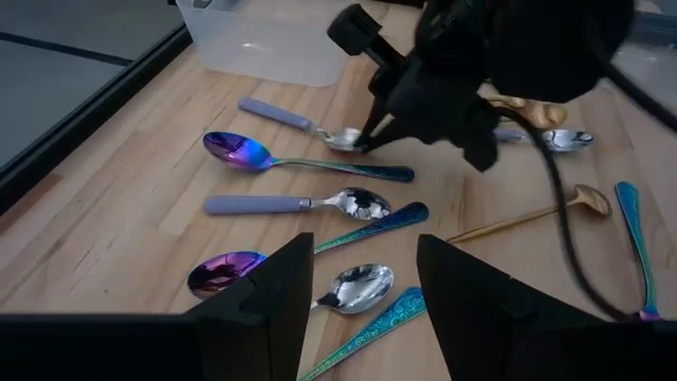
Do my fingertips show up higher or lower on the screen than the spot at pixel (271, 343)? Higher
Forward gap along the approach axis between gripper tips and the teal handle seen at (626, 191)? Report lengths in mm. 222 millimetres
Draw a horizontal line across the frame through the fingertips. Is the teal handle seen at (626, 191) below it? No
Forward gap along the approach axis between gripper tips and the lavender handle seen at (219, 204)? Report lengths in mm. 184 millimetres
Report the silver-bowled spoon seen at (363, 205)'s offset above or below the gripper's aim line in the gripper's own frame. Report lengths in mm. Down 60 millimetres
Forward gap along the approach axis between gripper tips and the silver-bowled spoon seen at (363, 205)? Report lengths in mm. 188 millimetres
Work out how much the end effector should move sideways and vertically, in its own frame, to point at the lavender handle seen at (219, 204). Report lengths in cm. Left 11.8 centimetres and down 5.7 centimetres
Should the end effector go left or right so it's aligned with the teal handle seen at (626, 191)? Right
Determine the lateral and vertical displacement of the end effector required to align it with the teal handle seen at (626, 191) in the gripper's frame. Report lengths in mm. Right 274 millimetres and down 57 millimetres
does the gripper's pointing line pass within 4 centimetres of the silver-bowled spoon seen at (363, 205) No
